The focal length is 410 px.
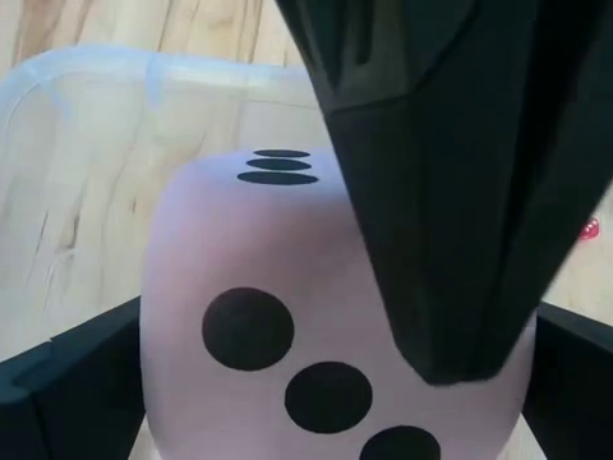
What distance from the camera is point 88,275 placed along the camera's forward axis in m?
0.264

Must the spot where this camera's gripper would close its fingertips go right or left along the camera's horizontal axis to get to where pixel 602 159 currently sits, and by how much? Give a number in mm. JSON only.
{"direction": "right", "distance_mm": 22}

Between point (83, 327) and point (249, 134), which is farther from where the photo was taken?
point (249, 134)

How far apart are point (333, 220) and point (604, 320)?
1.007 feet

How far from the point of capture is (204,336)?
7.1 cm

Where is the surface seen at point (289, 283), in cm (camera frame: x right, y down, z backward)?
(-0.3, 0.9, -7.0)

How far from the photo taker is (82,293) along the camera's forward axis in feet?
0.855

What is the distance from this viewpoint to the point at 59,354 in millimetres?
67

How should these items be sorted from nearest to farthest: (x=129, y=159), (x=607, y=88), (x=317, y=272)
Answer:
(x=607, y=88) → (x=317, y=272) → (x=129, y=159)

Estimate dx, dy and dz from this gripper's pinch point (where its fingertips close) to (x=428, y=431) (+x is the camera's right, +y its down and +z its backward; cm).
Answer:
(1.6, 1.8, 3.2)

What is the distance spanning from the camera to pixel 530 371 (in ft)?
0.282

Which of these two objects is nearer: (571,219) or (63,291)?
(571,219)

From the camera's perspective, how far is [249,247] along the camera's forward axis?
0.229 feet

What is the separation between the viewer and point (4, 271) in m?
0.259

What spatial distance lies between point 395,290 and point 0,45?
374 millimetres

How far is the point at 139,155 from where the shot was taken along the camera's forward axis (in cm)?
28.9

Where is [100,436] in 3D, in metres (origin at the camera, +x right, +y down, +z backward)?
(-0.037, 0.037, -0.072)

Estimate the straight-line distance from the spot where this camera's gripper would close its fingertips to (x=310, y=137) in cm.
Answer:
21.5

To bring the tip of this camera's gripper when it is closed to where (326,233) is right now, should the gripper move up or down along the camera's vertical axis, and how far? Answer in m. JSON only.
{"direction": "up", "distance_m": 0.020}

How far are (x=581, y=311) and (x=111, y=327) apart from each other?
315 millimetres

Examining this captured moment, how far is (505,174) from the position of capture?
3.9 centimetres

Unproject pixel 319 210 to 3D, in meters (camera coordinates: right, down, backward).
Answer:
(0.002, -0.003, -0.071)

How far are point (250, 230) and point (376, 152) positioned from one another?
33 mm

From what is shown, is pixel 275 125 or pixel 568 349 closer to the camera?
pixel 568 349

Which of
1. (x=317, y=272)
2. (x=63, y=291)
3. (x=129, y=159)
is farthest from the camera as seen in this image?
(x=129, y=159)

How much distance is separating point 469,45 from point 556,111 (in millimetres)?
11

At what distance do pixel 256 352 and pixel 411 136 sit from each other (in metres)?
0.049
